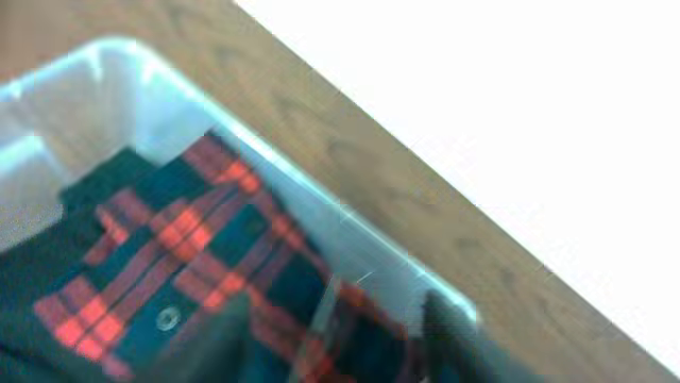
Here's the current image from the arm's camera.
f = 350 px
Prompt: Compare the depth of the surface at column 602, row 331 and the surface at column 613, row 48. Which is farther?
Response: The surface at column 602, row 331.

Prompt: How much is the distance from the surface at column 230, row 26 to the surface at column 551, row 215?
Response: 55.3 cm.

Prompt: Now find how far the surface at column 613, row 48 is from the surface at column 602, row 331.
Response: 47.9 cm.

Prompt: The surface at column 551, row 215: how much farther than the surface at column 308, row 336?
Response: 24.6 cm.

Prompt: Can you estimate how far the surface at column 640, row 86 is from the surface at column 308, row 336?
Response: 40.8 cm.

